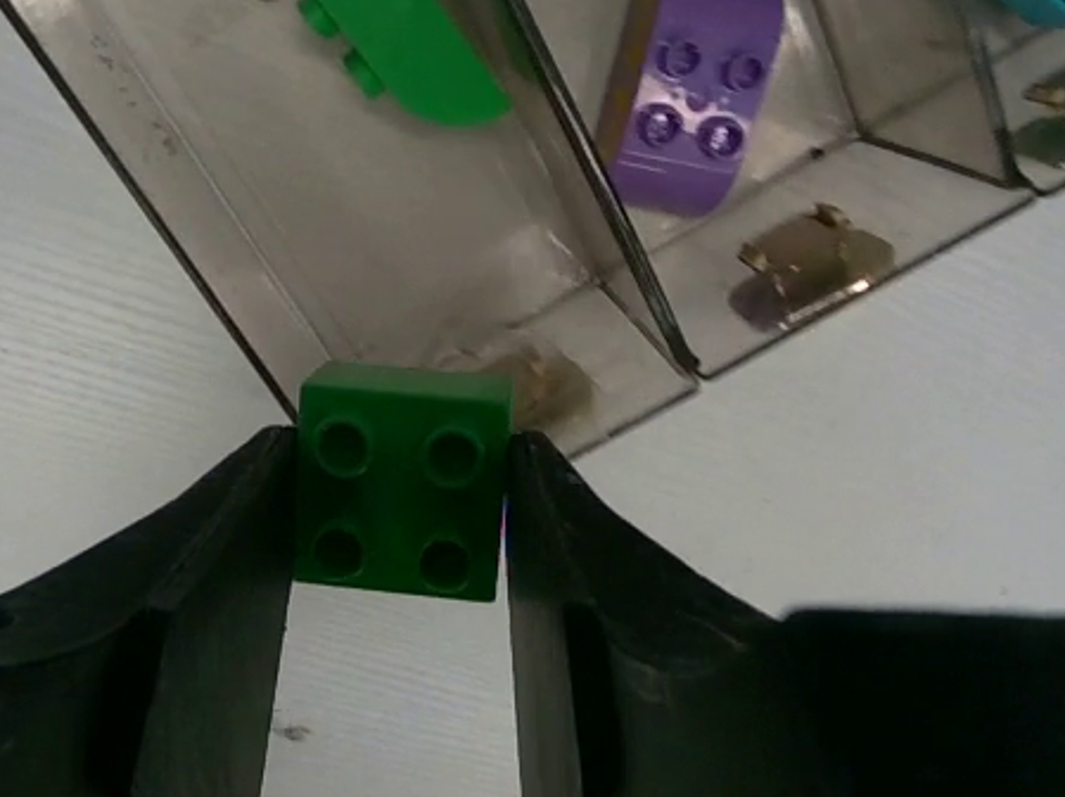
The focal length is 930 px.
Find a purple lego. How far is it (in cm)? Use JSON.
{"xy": [700, 43], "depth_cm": 20.9}
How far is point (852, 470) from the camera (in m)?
0.291
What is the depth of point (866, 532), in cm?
30.2
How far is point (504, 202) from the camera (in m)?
0.242
